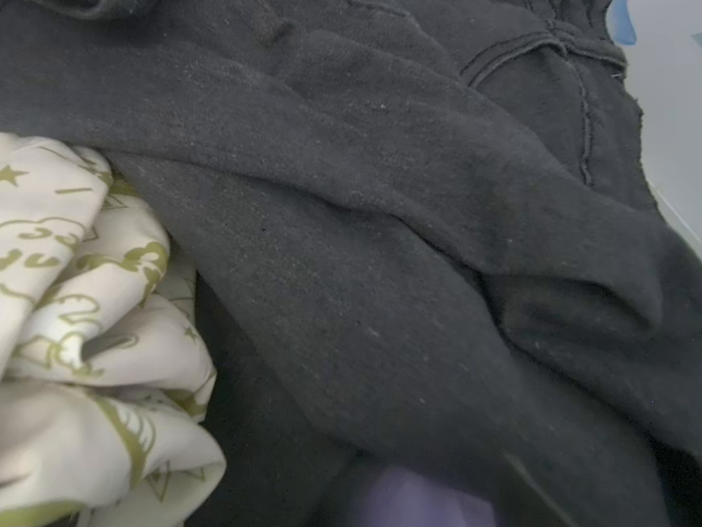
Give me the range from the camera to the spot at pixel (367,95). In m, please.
0.157 metres

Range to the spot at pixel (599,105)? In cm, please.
23.1 centimetres

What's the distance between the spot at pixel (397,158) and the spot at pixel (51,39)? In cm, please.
11.6 centimetres

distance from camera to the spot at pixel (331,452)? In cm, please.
12.8 centimetres

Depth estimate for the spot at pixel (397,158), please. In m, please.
0.147 metres

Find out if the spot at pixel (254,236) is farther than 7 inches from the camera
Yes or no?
no

